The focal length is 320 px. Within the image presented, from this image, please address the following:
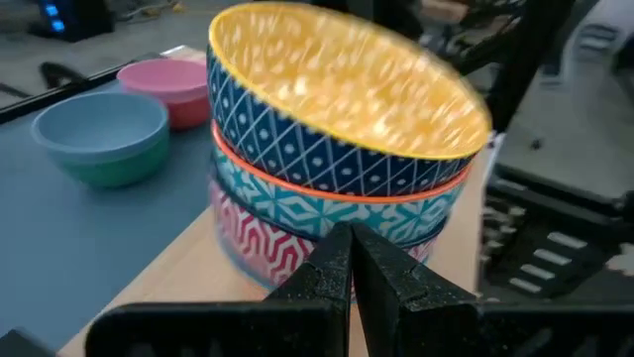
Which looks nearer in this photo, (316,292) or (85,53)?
(316,292)

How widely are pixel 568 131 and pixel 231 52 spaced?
279.0 cm

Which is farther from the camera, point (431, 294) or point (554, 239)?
point (554, 239)

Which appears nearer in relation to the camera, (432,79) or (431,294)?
(431,294)

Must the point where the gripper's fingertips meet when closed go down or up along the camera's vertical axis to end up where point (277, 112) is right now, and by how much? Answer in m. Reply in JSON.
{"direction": "up", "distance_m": 0.040}

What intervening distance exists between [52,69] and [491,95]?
0.778 m

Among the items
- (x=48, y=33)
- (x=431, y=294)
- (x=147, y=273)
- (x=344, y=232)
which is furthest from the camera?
(x=48, y=33)

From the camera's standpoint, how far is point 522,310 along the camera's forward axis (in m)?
0.035

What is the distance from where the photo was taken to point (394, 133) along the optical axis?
17.6 cm

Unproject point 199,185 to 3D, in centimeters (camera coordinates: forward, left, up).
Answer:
(47.4, 17.8, -0.6)

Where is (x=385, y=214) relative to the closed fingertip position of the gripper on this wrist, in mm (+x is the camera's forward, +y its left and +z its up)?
(0, -12, 8)

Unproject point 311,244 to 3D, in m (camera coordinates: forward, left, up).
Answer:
(0.116, 0.003, -0.023)

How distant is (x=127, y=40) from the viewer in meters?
2.864

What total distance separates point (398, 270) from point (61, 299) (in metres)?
0.395

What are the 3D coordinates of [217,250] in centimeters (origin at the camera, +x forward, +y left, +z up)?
(21.1, 6.8, -4.5)

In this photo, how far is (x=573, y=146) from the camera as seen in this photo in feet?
6.885

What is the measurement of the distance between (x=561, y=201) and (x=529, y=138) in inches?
77.42

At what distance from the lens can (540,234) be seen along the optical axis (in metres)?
0.483

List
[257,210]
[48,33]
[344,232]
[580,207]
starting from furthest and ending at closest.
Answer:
[48,33], [580,207], [257,210], [344,232]

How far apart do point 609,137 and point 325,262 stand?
2.987 metres

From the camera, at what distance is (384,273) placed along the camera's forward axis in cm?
7.0

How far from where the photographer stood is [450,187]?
0.387 ft

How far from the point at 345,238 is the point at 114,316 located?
63mm

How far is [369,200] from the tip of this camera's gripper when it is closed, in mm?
15

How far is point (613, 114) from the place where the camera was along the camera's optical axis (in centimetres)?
253.3

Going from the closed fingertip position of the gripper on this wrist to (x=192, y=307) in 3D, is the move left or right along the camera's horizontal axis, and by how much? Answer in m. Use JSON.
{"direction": "left", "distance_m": 0.024}

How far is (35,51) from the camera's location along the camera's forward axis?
267.4cm
